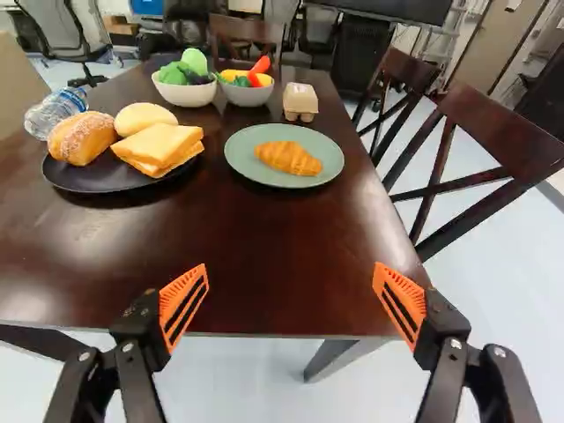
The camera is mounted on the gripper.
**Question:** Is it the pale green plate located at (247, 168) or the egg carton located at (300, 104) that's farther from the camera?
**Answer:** the egg carton

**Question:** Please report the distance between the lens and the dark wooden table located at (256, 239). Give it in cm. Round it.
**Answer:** approx. 30cm

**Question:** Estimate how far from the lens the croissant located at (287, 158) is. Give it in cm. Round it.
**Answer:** approx. 40cm

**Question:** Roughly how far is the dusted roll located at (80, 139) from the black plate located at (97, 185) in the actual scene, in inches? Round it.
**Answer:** approx. 3in

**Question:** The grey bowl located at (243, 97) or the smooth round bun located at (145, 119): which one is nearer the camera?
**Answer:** the smooth round bun

